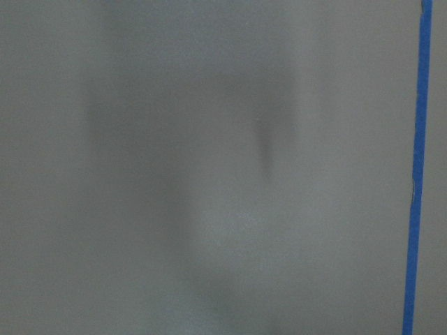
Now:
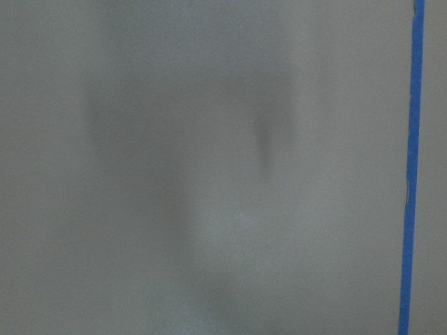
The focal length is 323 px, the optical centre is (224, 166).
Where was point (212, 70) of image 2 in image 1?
[217, 67]
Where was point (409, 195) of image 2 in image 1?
[415, 194]
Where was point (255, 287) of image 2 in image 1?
[258, 286]
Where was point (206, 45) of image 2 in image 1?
[210, 41]
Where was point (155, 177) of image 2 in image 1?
[158, 175]
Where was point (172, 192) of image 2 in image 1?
[176, 191]
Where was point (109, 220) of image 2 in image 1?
[111, 218]
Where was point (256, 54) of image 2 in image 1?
[261, 51]
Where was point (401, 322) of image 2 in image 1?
[405, 322]
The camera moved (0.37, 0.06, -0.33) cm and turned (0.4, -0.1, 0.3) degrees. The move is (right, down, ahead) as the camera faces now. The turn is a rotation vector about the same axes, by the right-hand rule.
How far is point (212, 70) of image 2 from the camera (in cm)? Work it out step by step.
Match in image 1: (217, 67)
Lens distortion: small
With the camera's turn undone = (217, 67) rotated by (-0.4, 0.1, -0.3) degrees = (217, 70)
Parallax in x = 217 - 212 = 5 px, too small to triangulate
Depth: about 26.4 cm
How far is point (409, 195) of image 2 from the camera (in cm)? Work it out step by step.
Match in image 1: (415, 194)
Lens distortion: small
With the camera's turn undone = (415, 194) rotated by (-0.4, 0.1, -0.3) degrees = (416, 195)
Parallax in x = 416 - 409 = 7 px, too small to triangulate
Depth: about 29.0 cm
